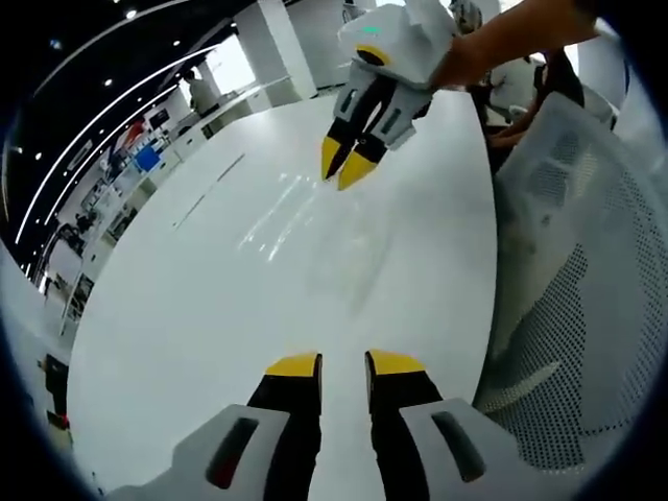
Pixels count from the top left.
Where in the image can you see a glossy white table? (x=209, y=313)
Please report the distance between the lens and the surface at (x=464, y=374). 5.4 inches
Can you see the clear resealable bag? no
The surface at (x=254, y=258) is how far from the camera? 10.9 inches
